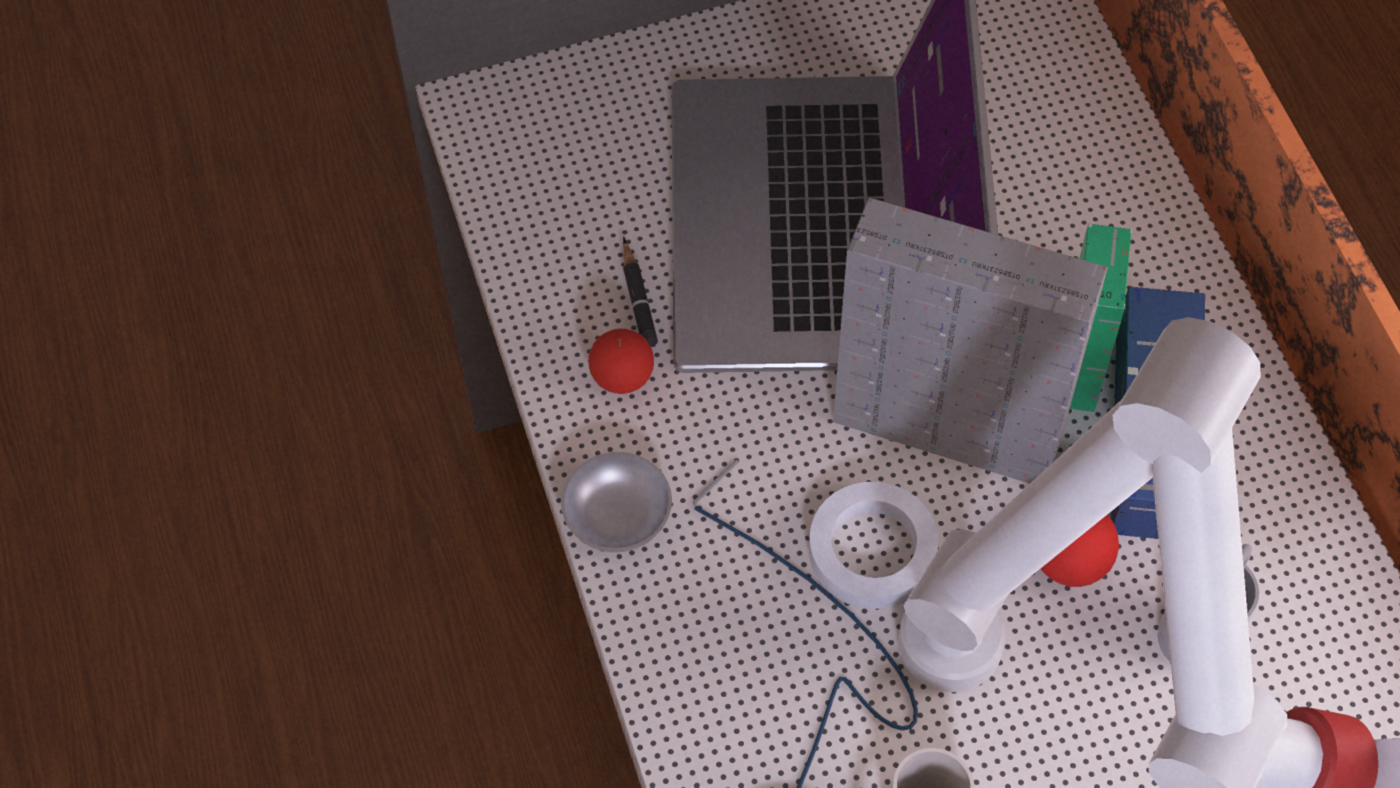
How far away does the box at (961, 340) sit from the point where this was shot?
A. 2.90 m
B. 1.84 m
B
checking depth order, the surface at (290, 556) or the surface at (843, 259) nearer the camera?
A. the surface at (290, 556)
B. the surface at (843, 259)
B
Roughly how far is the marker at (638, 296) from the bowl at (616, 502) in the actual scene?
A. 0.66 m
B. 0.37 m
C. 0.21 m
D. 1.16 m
C
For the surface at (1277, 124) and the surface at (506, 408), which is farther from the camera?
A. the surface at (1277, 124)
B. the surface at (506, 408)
B
